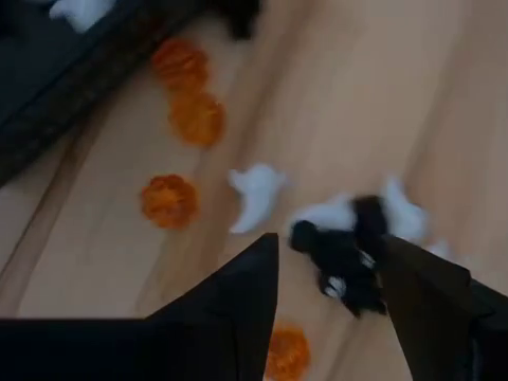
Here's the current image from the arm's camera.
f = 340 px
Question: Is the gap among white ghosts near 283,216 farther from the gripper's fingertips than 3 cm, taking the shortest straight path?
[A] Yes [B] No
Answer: A

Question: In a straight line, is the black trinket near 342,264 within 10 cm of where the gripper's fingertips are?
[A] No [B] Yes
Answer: B

